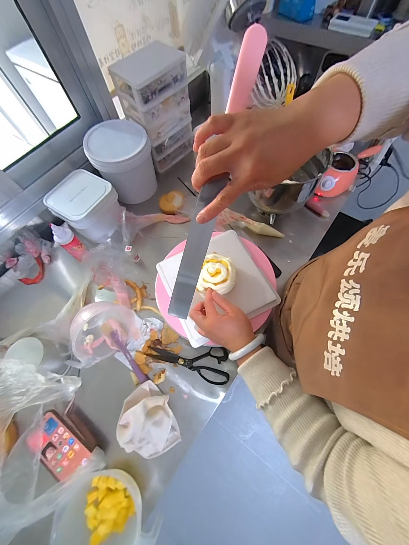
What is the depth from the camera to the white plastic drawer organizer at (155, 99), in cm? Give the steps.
Edge pixels: (140, 49), (182, 158)
Physical size across the line of sight: about 41.2 cm
Size in the image = sqrt((182 - 140)^2 + (158 - 49)^2) = 117 px
Focal length: about 210 px
Distance from the camera = focal length * physical size / size in the image = 210 * 41.2 / 117 = 73.9 cm
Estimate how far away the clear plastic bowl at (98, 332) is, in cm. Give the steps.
Edge pixels: (71, 346), (135, 314)
Physical size across the line of sight: about 18.6 cm
Size in the image = sqrt((135 - 71)^2 + (346 - 314)^2) = 72 px
Distance from the camera = focal length * physical size / size in the image = 210 * 18.6 / 72 = 54.3 cm
